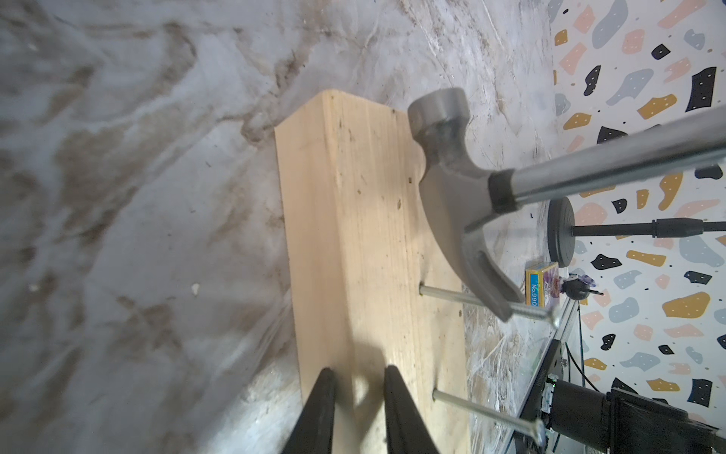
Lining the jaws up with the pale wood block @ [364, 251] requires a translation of 0.2 cm right and 4.2 cm up.
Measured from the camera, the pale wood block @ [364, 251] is 9.1 cm away.
